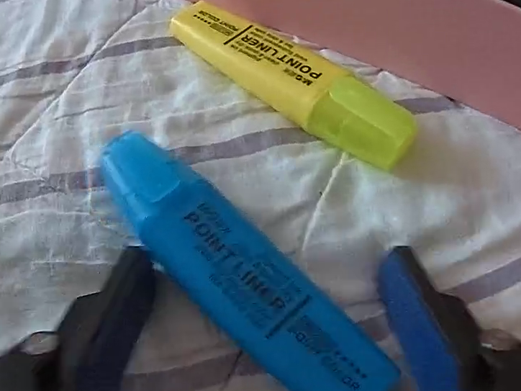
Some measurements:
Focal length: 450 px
Input: What's the camera's distance to the blue highlighter at (210, 250)? A rough figure will do.
Output: It's 0.11 m away.
Input: What's the camera's distance to the yellow highlighter at (318, 95)? A rough figure will do.
Output: It's 0.14 m away.
Input: For a two-finger grasp, how wide is the yellow highlighter at (318, 95)? A rough figure will do.
Output: That'd be about 0.02 m.
